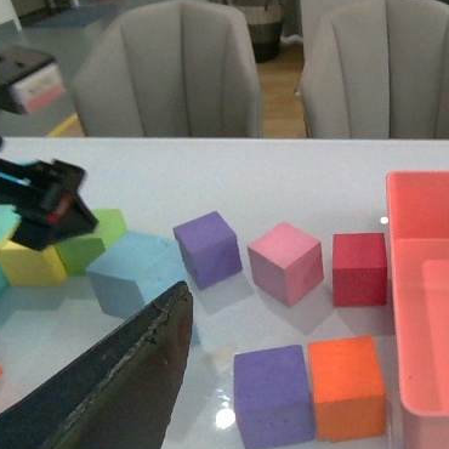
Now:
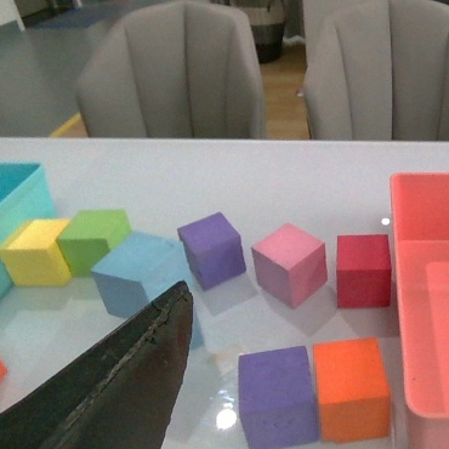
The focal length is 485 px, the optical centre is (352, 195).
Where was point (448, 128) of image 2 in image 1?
[445, 126]
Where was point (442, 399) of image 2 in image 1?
[438, 398]
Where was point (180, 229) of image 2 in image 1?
[175, 229]
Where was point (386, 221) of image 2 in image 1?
[384, 220]
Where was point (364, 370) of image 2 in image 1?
[360, 369]
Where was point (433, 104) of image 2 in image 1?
[431, 103]
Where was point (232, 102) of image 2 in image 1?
[229, 101]
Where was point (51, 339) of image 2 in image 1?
[47, 339]
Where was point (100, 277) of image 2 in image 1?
[94, 276]
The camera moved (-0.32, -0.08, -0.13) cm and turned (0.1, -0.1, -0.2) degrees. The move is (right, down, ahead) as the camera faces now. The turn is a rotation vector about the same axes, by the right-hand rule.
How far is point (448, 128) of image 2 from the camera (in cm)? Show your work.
Same point in image 1: (445, 126)
Lens distortion: small
With the camera's turn undone = (445, 126) rotated by (-0.1, 0.1, 0.2) degrees = (446, 127)
Disparity in x = 446 - 448 = -2 px, too small to triangulate
Estimated depth: about 112.4 cm
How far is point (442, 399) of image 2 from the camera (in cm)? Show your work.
Same point in image 1: (438, 398)
Lens distortion: small
With the camera's turn undone = (438, 398) rotated by (-0.1, 0.1, 0.2) degrees = (438, 399)
Disparity in x = 438 - 442 = -4 px, too small to triangulate
Estimated depth: about 45.6 cm
